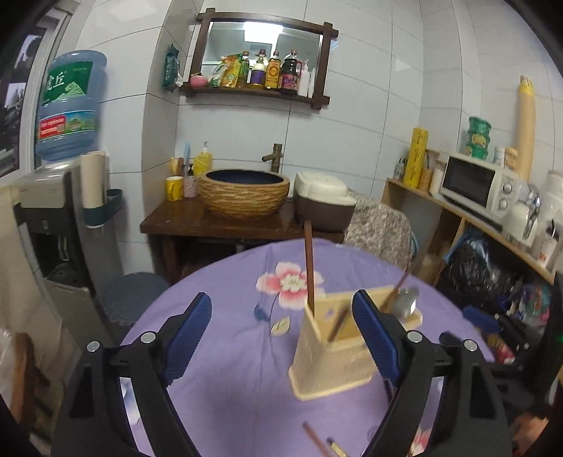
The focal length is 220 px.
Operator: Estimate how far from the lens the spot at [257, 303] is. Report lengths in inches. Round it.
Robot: 17
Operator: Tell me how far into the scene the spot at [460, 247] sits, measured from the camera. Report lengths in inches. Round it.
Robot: 27
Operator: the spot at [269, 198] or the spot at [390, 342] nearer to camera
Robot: spot at [390, 342]
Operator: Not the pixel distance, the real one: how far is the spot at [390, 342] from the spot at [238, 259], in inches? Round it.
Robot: 20
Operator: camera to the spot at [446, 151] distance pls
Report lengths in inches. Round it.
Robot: 36
